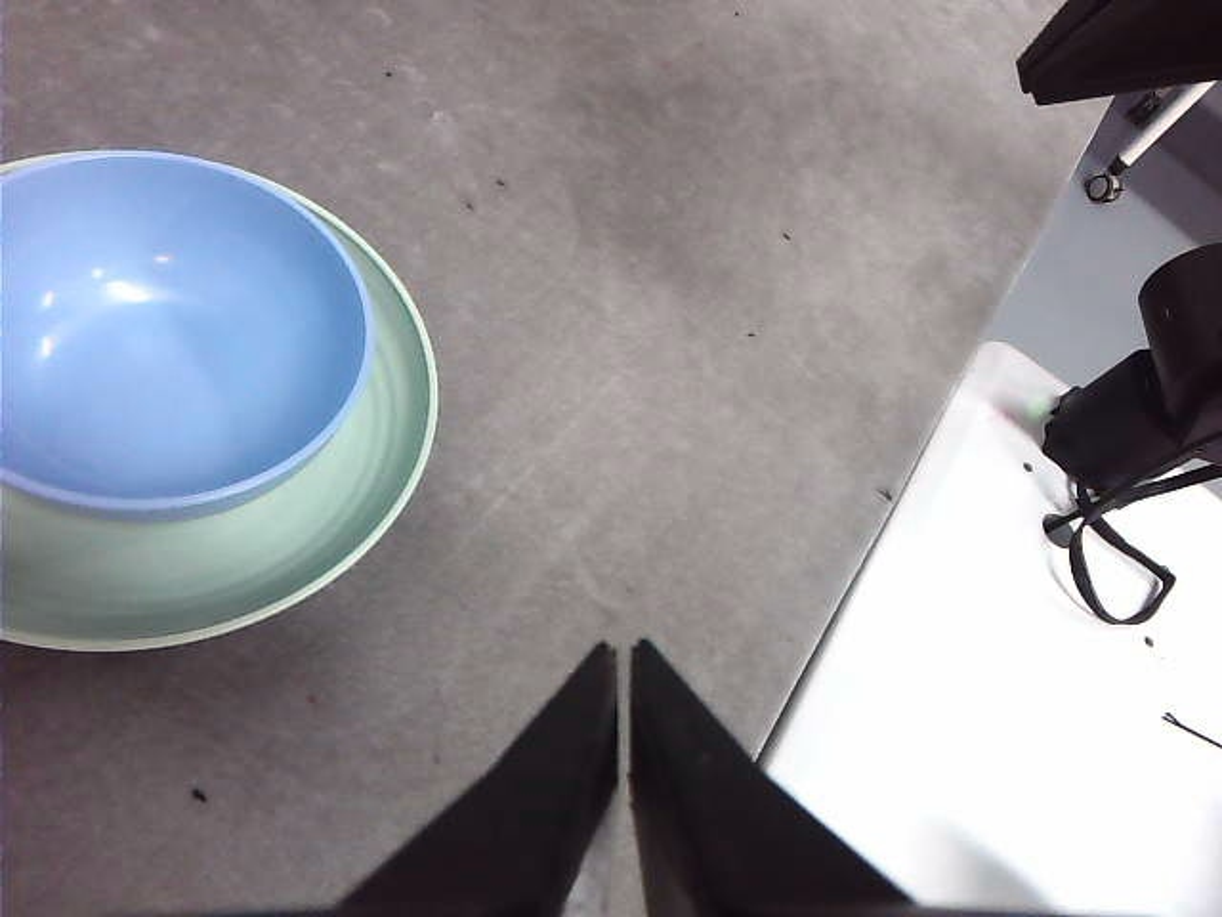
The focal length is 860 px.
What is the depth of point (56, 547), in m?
0.255
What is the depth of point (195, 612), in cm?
26.2
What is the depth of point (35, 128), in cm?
35.8
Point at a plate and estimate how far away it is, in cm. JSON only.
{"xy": [285, 554], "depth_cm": 28.3}
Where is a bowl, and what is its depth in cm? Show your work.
Position in the image: (172, 325)
Edges: (186, 157), (186, 514)
Size in pixels = 514 − 157 = 357 px
Actual size ≈ 11.8 cm
Depth = focal length × actual size ÷ size in pixels = 860 × 11.8 ÷ 357 = 28.4 cm
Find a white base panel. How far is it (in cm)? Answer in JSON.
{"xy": [955, 709], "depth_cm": 38.8}
